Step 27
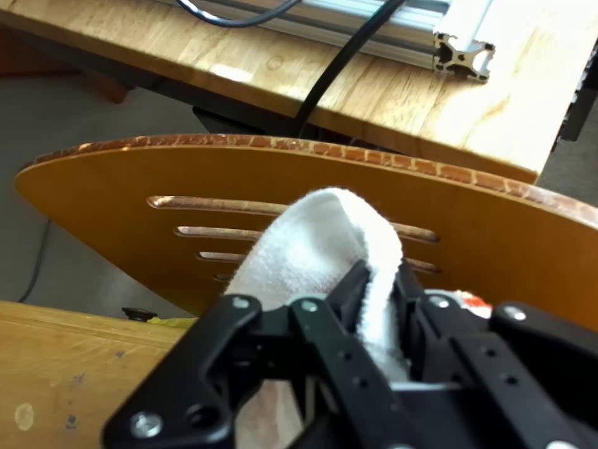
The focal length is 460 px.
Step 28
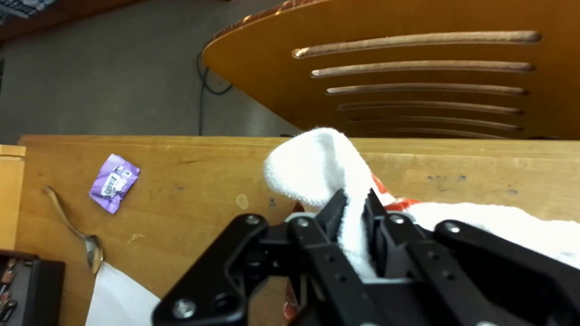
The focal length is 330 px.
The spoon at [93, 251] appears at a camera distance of 17.6 inches.
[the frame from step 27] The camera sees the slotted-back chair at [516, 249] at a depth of 9.4 inches.
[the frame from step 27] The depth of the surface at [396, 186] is 9.3 inches.
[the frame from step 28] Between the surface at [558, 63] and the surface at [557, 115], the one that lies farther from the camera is the surface at [557, 115].
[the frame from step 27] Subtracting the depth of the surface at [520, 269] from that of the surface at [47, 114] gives 50.7 inches.
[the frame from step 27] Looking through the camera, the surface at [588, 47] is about 11.6 inches away.
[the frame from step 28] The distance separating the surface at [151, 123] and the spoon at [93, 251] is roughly 50.7 inches.
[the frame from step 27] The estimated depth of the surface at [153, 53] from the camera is 15.5 inches.
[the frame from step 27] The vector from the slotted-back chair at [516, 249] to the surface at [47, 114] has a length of 65.6 inches.
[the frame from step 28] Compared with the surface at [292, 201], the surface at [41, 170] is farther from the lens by 9.3 inches.
